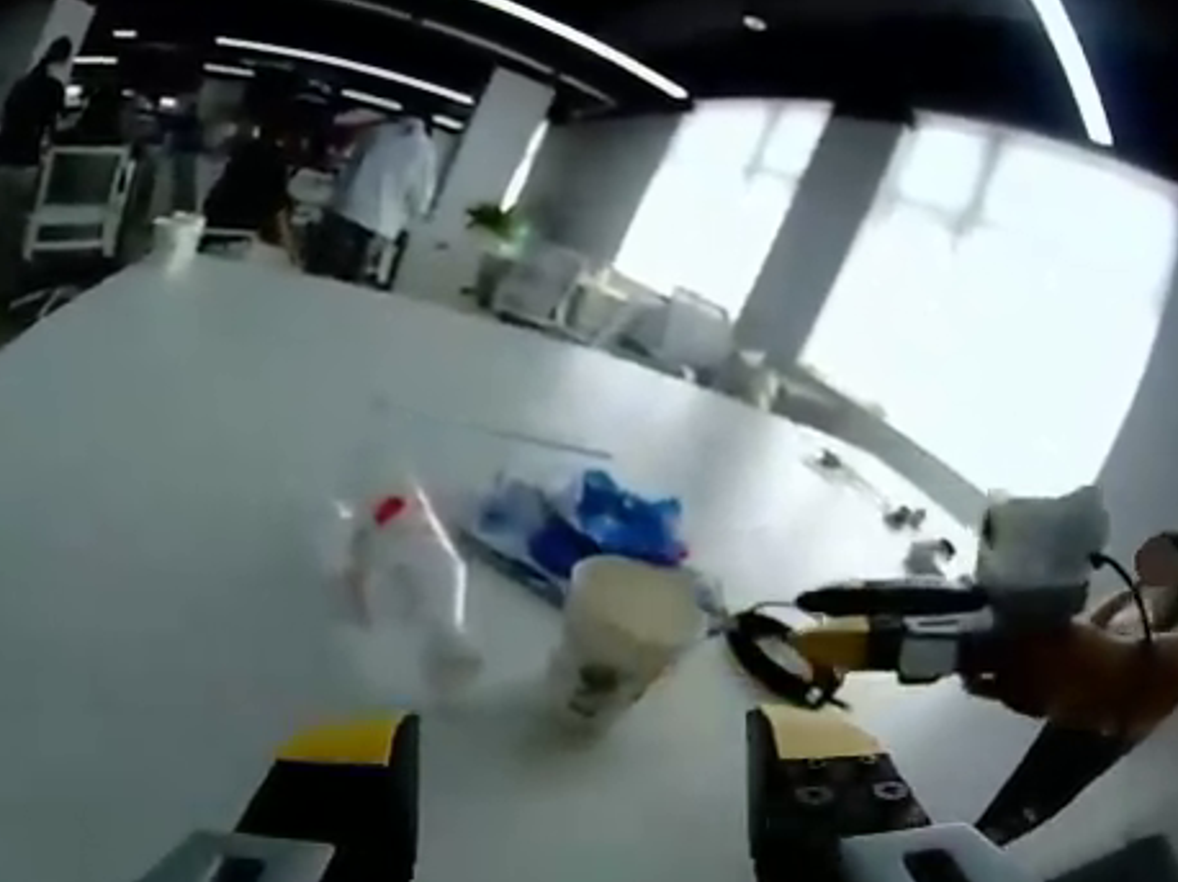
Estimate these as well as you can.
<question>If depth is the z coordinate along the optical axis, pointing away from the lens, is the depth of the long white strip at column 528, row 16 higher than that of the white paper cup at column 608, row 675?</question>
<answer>yes</answer>
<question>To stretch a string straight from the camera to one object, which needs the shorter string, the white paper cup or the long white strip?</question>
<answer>the white paper cup</answer>
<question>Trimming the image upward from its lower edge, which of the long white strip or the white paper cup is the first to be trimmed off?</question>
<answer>the white paper cup</answer>
